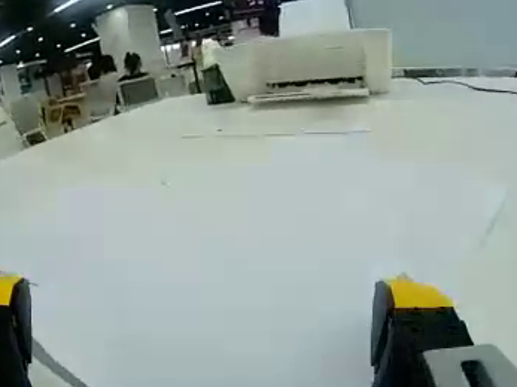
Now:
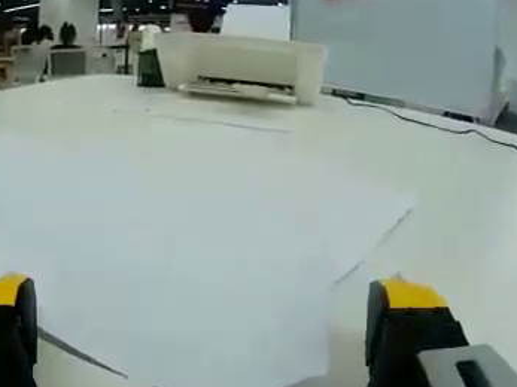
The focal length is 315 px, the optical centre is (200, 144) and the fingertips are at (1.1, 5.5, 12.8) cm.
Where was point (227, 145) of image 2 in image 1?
[301, 158]
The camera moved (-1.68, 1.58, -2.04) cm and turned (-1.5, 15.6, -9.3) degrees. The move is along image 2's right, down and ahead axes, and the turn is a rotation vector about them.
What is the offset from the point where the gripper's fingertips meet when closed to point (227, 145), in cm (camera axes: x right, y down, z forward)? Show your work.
In image 1: (301, 158)
Lens distortion: too large to triangulate
Estimated depth ≈ 37.1 cm
Right of the camera = (x - centre x) * depth / focal length = (227 - 200) * 37.1 / 315 = 3.2 cm
Down from the camera = (y - centre y) * depth / focal length = (145 - 144) * 37.1 / 315 = 0.1 cm
From the fingertips = (right, down, depth) - fingertips = (3.2, 0.1, 37.1) - (1.1, 5.5, 12.8) = (2.1, -5.4, 24.3) cm
Between the fingers? no
